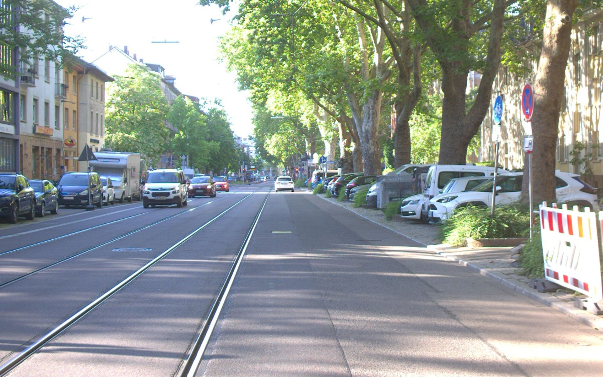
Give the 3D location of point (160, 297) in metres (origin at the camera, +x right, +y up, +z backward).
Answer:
(-1.70, -1.37, -13.14)

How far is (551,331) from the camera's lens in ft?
35.8

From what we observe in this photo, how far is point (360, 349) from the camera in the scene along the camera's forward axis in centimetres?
933

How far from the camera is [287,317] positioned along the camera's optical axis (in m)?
11.5

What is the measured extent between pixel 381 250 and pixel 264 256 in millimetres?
3134

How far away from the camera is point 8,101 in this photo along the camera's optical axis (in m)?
61.8

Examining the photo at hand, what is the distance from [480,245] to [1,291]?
10712mm

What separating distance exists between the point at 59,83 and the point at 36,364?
69211 mm

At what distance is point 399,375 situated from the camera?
817cm

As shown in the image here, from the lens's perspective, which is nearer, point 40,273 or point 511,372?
point 511,372

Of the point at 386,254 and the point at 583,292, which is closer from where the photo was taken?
the point at 583,292

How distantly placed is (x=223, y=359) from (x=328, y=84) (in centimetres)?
6578

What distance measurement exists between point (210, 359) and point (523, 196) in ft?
59.4

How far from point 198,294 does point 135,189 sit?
4996cm

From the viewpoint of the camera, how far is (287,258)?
19.4 m

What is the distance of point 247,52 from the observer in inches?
3007

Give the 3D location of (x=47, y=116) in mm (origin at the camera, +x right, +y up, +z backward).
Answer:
(-16996, 4565, -72584)

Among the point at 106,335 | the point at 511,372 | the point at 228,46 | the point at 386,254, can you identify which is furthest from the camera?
the point at 228,46

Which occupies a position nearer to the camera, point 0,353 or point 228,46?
point 0,353

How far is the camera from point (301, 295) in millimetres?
13545

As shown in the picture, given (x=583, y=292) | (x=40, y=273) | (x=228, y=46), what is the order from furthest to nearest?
(x=228, y=46) → (x=40, y=273) → (x=583, y=292)

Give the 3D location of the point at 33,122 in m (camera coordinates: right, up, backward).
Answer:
(-16.80, 3.87, -67.94)

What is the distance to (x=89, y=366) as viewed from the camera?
27.7 feet
